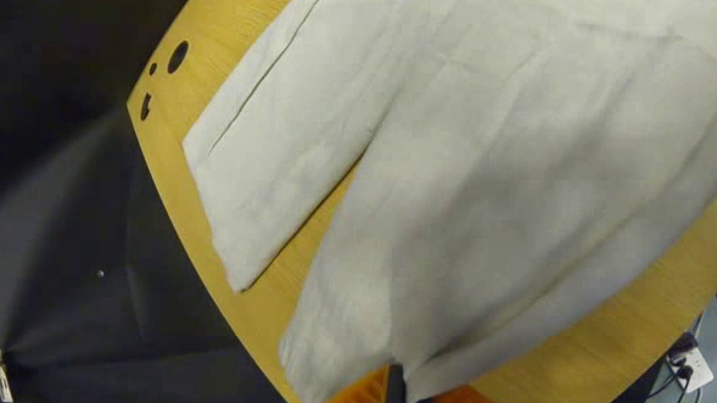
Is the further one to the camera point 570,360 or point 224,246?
point 224,246

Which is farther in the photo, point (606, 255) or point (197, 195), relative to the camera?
point (197, 195)

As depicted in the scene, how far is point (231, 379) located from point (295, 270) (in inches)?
17.43

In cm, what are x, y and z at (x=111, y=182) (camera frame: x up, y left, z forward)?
(3.8, 45.8, 61.4)

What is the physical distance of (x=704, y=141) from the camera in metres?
0.09

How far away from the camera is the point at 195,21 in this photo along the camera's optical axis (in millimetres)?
515

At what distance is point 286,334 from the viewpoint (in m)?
0.25

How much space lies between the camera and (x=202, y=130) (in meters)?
0.40

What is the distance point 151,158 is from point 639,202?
0.54 metres

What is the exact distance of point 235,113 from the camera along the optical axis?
1.183 ft

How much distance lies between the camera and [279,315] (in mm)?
274

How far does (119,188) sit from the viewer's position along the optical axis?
0.62 meters

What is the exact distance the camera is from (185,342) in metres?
0.58

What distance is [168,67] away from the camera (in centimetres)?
52.8

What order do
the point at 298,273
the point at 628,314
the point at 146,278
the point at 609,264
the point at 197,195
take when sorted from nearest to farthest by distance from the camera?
the point at 609,264, the point at 628,314, the point at 298,273, the point at 197,195, the point at 146,278

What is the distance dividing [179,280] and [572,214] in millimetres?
650

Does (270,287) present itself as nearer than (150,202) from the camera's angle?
Yes

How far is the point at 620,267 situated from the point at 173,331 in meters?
0.67

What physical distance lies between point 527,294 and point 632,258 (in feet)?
0.13

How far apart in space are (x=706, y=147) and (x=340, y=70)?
249 millimetres

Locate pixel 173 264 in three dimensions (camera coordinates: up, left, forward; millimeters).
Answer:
(-125, 329, 625)

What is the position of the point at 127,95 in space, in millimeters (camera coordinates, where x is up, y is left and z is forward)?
(224, 452, 630)

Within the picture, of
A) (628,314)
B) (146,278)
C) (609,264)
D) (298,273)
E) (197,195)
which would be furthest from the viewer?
(146,278)
